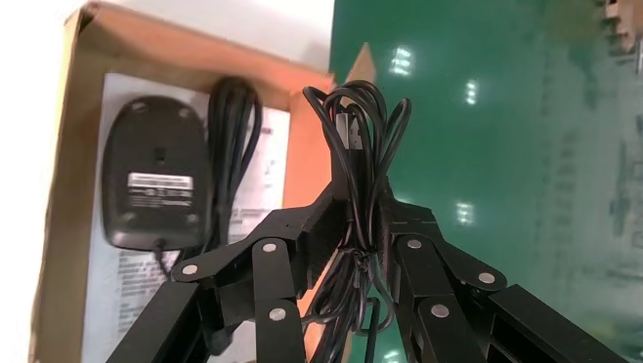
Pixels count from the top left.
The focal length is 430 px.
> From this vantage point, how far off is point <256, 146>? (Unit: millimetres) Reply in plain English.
Point <256, 146> sits about 353 mm away.
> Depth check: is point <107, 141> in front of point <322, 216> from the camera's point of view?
No.
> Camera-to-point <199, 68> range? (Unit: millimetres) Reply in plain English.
304 mm.
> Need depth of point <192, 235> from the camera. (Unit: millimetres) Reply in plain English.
It's about 294 mm away.
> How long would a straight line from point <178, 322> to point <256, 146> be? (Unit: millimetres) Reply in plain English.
274 mm or so.
